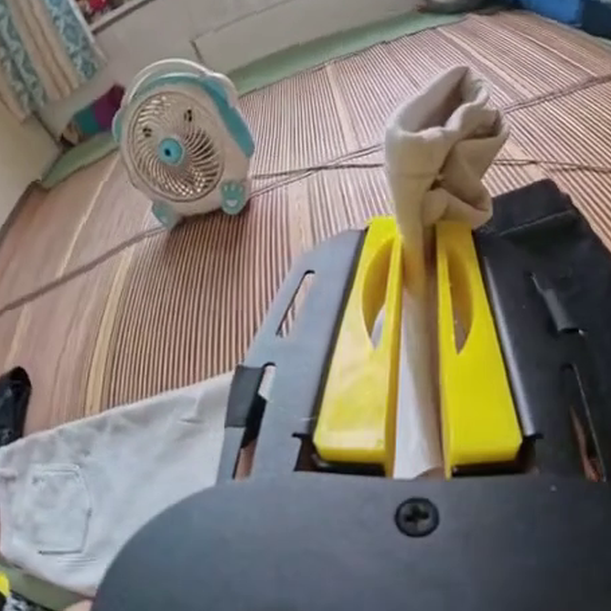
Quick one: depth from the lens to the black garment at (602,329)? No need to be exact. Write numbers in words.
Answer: Three hundred three millimetres.
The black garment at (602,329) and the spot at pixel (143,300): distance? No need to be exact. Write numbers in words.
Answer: Seven hundred twenty-eight millimetres.
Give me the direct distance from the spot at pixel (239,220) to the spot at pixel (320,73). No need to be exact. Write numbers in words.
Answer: Six hundred sixty-nine millimetres.
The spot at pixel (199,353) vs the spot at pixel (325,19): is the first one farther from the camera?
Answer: No.
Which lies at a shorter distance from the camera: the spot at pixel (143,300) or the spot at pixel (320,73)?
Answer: The spot at pixel (143,300).
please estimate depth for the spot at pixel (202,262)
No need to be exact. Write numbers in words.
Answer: Seven hundred three millimetres.
